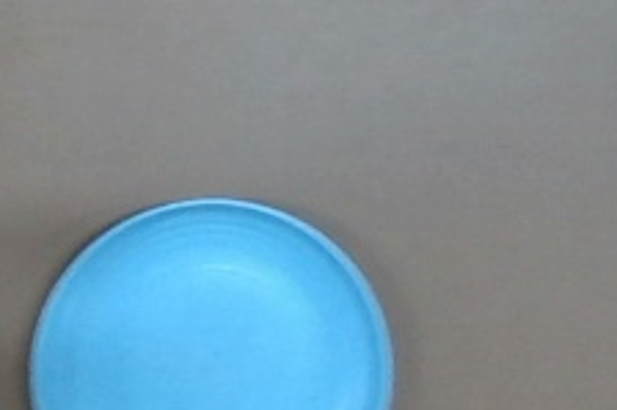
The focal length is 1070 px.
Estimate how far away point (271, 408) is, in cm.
60.5
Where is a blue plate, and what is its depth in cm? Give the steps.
Pixel: (210, 375)
Edges: (28, 374), (395, 374)
Apparent span = 395 − 28 = 367 px
Physical span ≈ 20.2 cm
Distance from the camera = focal length × physical span ÷ apparent span = 1070 × 20.2 ÷ 367 = 58.9 cm
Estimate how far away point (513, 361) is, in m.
0.613
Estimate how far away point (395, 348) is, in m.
0.611
